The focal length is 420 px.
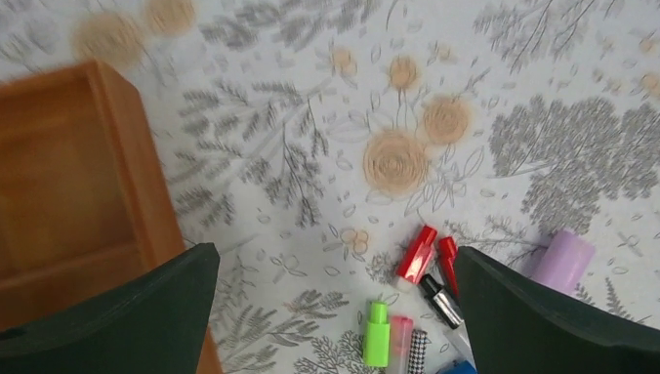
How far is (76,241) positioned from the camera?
234 mm

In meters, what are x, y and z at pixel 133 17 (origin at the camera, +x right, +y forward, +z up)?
(-0.115, 0.251, 0.099)

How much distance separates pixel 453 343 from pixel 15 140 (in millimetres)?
275

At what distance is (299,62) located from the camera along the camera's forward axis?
25.4 centimetres

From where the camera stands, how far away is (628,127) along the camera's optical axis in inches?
10.34

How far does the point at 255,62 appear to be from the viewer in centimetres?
25.3

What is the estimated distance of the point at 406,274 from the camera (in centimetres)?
23.4

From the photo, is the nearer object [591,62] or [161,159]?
[161,159]

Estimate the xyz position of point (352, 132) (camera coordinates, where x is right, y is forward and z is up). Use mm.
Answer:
(14, 252, 33)

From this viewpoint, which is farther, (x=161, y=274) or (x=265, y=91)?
(x=265, y=91)

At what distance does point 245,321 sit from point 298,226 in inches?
2.45

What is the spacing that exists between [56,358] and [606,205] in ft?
0.952

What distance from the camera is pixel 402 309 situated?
0.800 feet

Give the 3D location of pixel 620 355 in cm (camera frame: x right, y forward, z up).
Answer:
(4.4, 6.0, -2.5)

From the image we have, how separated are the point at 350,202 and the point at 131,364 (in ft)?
0.561

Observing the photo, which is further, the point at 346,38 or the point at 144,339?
the point at 346,38

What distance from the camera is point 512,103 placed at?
0.260 metres

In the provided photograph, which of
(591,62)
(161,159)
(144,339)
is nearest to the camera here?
(144,339)

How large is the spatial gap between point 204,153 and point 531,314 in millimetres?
202

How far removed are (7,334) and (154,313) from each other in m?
0.029

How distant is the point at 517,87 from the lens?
26.1 centimetres

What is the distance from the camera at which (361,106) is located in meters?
0.254

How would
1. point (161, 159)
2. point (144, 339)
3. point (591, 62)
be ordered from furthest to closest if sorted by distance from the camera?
point (591, 62) > point (161, 159) > point (144, 339)
